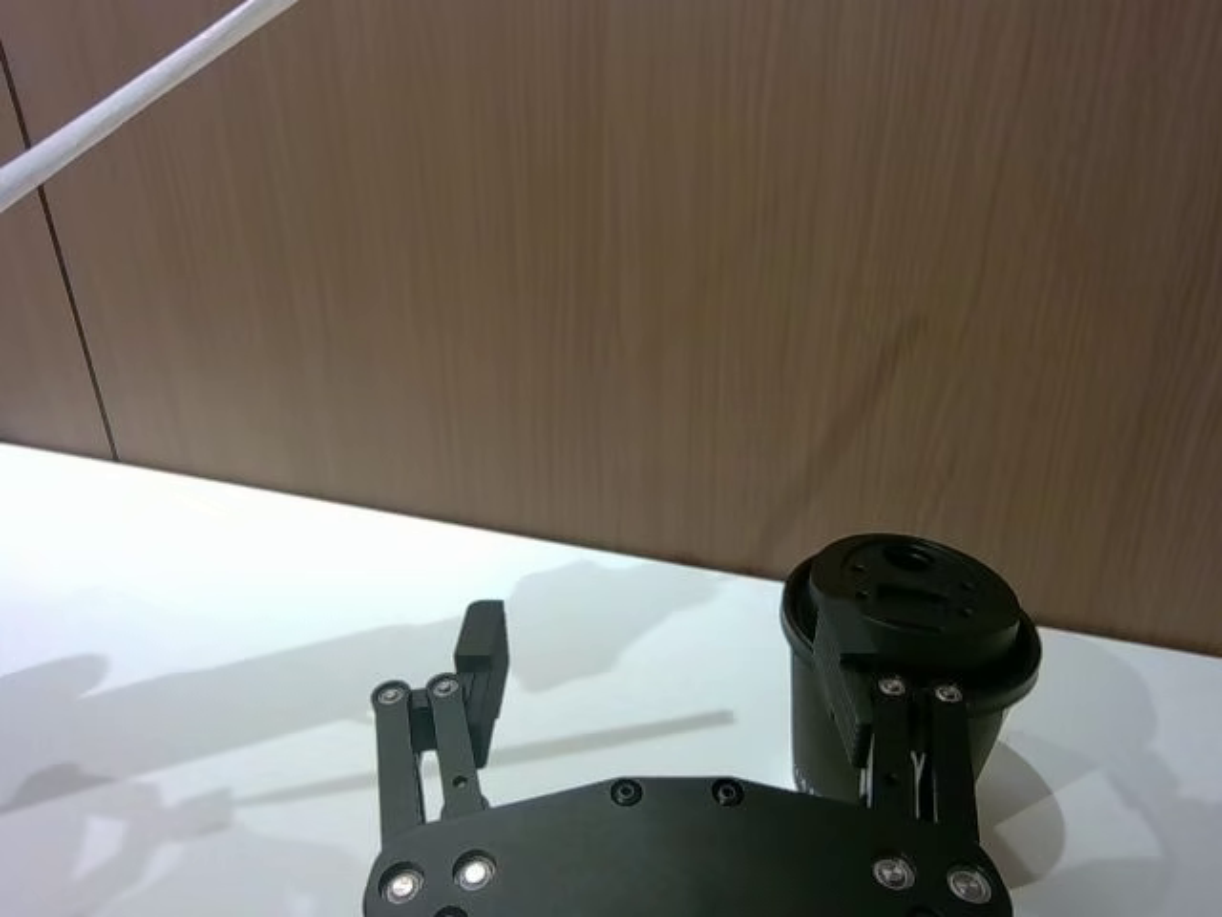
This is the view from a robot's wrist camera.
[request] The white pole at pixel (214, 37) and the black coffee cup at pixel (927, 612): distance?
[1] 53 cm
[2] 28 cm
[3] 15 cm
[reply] [2] 28 cm
